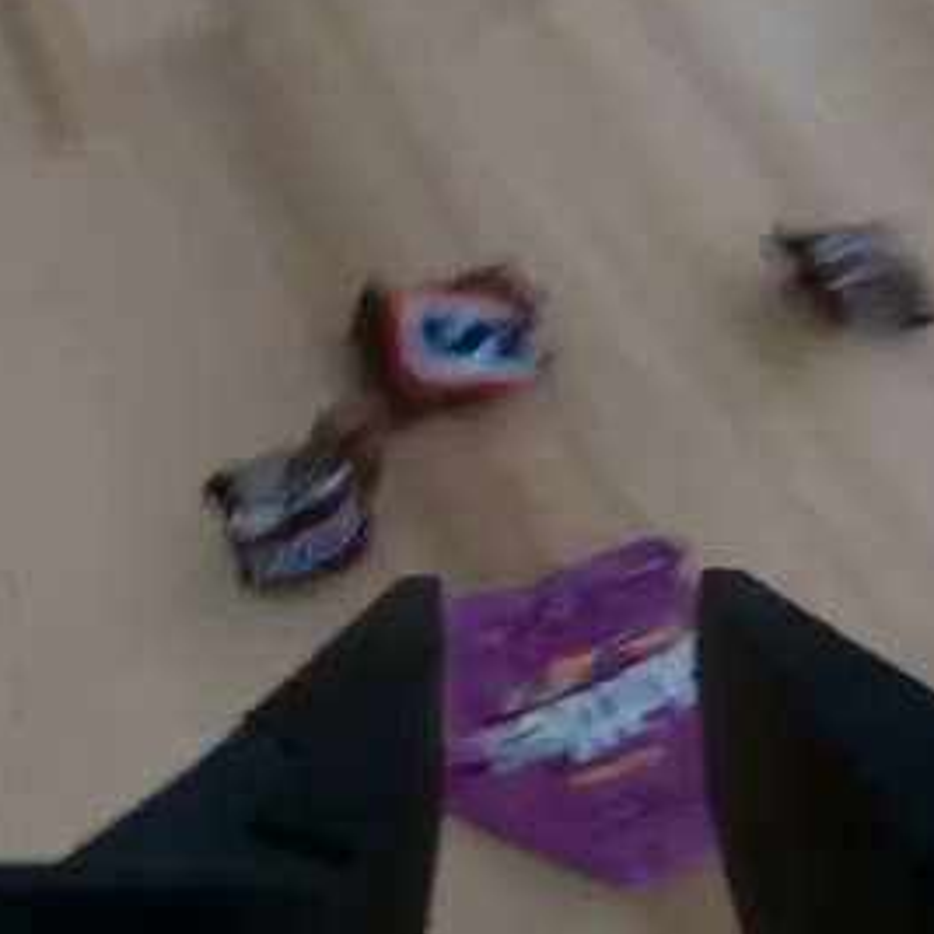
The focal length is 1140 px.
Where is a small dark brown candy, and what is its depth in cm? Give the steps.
Pixel: (855, 274)
Edge pixels: (855, 225), (855, 327)
Size in the image = 327 − 225 = 102 px
Actual size ≈ 2.7 cm
Distance = focal length × actual size / size in the image = 1140 × 2.7 / 102 = 30.2 cm
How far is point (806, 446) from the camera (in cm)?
29.2
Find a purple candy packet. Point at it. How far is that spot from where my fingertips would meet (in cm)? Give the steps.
Where the fingertips would meet: at (544, 617), depth ≈ 10.9 cm
Purple candy packet: at (575, 736), depth ≈ 25.0 cm
Forward = object depth − fingertip depth = 25.0 − 10.9 = 14.1 cm
Right of the fingertips ≈ 2.0 cm
Down from the fingertips ≈ 5.0 cm
Straight-line distance = √(forward² + right² + down²) = √(14.1² + 2.0² + 5.0²) = 15.1 cm
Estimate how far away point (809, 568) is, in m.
0.277
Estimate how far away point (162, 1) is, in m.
0.343
